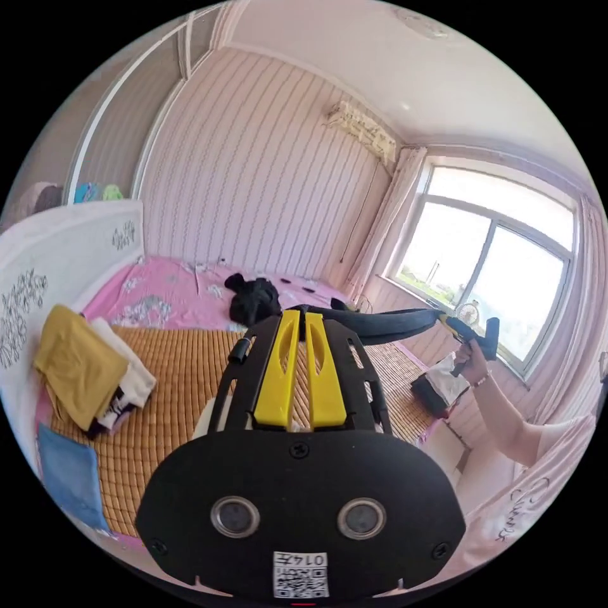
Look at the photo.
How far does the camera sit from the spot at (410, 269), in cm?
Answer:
208.8 cm
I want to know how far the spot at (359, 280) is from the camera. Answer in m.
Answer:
2.286 m
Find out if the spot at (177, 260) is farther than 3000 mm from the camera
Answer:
no
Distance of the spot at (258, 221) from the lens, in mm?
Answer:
1645 mm
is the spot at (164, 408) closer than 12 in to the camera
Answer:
no
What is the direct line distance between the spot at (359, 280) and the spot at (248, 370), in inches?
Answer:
93.2 in
